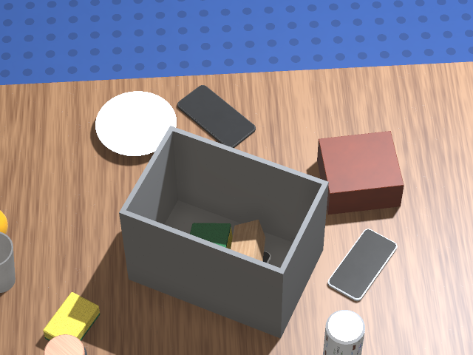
Let me know whether the can at (344, 333) is farther from the camera than 3ft. (yes/no)
=> yes
Estimate the distance from the camera to the spot at pixel (161, 225). Give it in feet.
=> 7.5ft
Roughly how far is the plate at (134, 123) from the spot at pixel (64, 330) in the actual scene in feet?
=> 1.6ft
How far away from the viewer does the phone at (362, 265) sit in feet?
=> 8.1ft
Find the distance between the plate at (134, 123) and the camera. Give it in feet.
=> 8.8ft
What's the camera depth reading for the spot at pixel (237, 176) in feet?
=> 7.9ft
